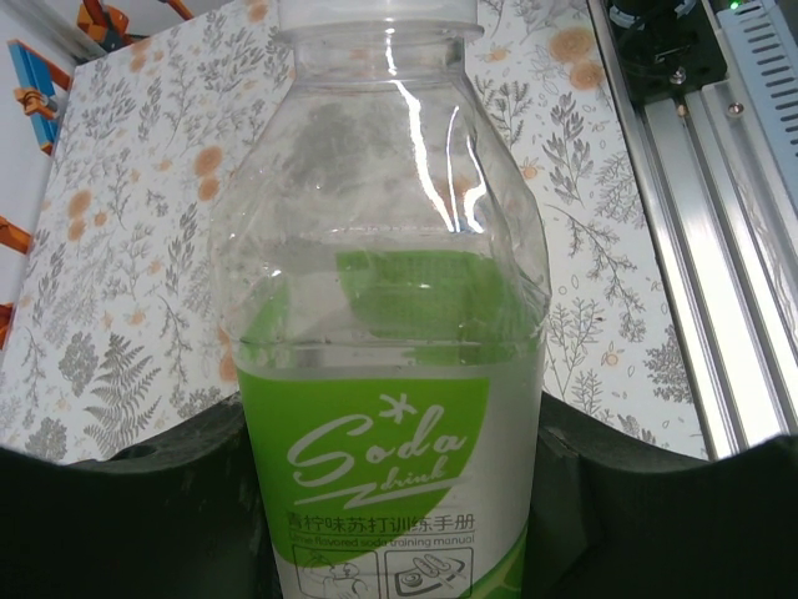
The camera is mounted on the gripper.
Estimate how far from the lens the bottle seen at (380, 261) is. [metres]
0.071 m
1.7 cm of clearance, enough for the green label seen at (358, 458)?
no
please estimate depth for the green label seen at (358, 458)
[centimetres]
7.5 cm
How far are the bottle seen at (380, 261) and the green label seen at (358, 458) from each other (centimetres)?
3.1 cm
